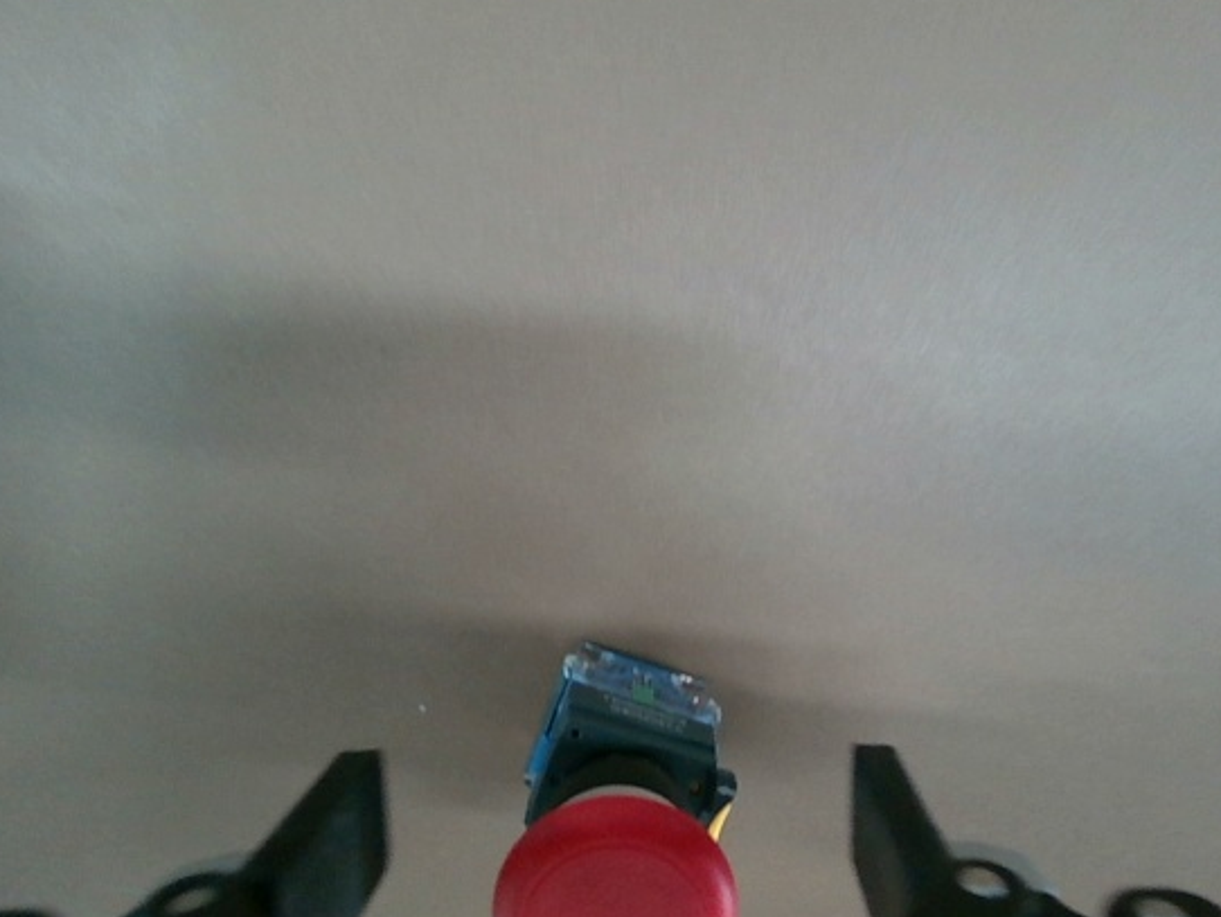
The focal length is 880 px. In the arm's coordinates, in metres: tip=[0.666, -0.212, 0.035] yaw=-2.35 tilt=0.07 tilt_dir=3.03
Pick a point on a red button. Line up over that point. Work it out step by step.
Red button: pixel (618, 895)
Going straight down, the gripper lands at: (621, 774)
Error right in the image: about 0.001 m
Error up in the image: about -0.001 m
Image right, in the arm's axes = (cos(yaw), sin(yaw)) = (cos(-2.35), sin(-2.35)) = (-0.703, -0.711)
Image up, in the arm's axes = (-sin(yaw), cos(yaw)) = (0.711, -0.703)
Move = error right * image right + error up * image up = 0.001 * (-0.703, -0.711) + (-0.001) * (0.711, -0.703) = (-0.001, 0.000) m
Target = tip + move = (0.666, -0.212) + (-0.001, 0.000) = (0.665, -0.212) m
Distance to move = sqrt((-0.001)^2 + 0.000^2) = 0.001 m
Lined up before moving (within 0.02 m)? 0.001 < 0.02, so yes
